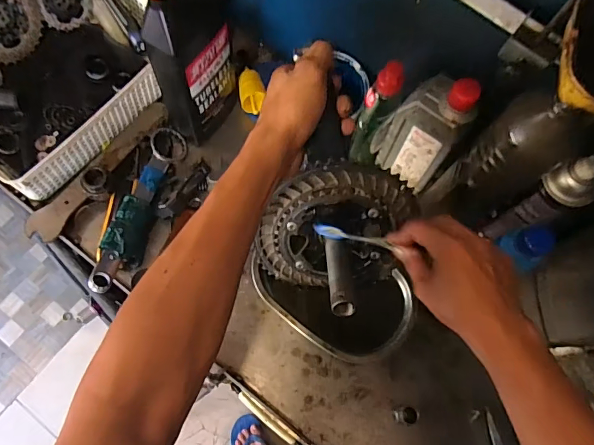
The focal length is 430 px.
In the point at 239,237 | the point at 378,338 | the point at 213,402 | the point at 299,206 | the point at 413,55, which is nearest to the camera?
the point at 239,237

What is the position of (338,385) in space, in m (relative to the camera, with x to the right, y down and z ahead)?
(0.051, 0.211, 0.537)

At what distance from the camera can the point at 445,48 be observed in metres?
0.527

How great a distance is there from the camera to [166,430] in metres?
0.263

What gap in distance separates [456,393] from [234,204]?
0.409m

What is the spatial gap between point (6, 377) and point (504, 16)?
1.502 m

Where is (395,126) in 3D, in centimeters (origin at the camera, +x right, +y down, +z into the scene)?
(11.8, -11.5, 57.3)

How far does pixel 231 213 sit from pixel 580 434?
0.328 m

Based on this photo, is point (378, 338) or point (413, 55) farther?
point (378, 338)

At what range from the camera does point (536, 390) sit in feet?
1.210

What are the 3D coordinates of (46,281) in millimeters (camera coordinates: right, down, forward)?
(-848, 199, 1376)

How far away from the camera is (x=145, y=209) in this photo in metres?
0.572

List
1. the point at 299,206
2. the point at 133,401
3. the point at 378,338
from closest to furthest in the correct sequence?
the point at 133,401 < the point at 299,206 < the point at 378,338

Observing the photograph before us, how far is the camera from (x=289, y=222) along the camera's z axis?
49.4cm

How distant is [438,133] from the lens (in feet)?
1.741

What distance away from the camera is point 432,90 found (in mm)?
523

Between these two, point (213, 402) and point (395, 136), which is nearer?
point (395, 136)

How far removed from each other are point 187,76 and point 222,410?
41.18 inches

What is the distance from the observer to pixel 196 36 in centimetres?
51.7

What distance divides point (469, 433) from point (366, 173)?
35.4 cm

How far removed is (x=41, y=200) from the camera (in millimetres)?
585

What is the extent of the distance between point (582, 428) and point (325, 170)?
31.7 centimetres

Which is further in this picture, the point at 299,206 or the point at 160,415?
the point at 299,206
